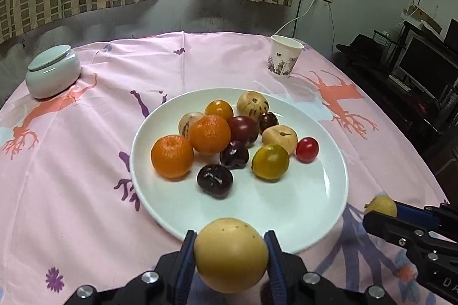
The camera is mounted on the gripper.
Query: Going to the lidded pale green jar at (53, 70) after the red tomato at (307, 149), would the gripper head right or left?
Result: Left.
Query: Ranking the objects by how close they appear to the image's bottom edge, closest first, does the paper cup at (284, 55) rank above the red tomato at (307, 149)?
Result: No.
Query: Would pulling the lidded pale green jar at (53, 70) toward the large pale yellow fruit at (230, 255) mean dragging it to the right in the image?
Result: Yes.
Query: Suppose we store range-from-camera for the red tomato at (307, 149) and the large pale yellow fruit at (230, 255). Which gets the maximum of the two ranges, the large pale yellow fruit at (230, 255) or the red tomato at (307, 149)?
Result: The red tomato.
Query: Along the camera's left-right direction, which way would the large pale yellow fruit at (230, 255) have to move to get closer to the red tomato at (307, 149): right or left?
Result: Right.
